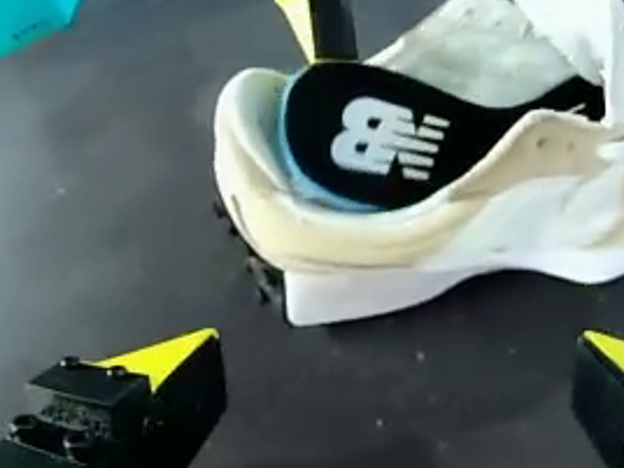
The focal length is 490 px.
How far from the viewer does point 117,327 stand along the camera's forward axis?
0.897 ft

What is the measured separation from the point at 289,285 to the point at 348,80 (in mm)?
97

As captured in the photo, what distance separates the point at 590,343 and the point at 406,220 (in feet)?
0.291

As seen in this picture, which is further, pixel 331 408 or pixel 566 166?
pixel 331 408

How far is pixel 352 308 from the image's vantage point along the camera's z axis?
0.755 feet

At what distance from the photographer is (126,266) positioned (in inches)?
11.47

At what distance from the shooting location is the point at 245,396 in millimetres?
241

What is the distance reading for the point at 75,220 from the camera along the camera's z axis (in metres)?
0.316

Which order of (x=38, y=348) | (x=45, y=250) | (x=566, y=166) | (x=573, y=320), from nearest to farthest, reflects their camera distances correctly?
(x=566, y=166)
(x=573, y=320)
(x=38, y=348)
(x=45, y=250)

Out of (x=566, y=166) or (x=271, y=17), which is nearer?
(x=566, y=166)

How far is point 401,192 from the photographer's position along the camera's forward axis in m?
0.186

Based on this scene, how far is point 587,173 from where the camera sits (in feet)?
0.551

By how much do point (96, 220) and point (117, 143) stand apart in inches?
2.49

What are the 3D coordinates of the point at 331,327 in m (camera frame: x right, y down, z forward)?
(0.009, 0.047, 0.248)

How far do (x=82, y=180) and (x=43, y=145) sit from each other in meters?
0.070

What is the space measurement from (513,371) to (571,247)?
0.215 feet

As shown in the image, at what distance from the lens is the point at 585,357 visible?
0.092 metres

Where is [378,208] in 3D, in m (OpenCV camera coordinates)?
(0.024, -0.009, 0.181)

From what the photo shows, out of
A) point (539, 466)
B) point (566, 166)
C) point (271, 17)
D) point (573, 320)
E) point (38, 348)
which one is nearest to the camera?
point (566, 166)

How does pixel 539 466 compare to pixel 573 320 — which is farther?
pixel 573 320

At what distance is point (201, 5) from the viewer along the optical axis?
1.303ft

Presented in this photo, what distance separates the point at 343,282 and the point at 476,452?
0.332ft

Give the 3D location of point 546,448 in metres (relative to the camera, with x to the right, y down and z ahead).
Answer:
(0.102, 0.105, 0.196)
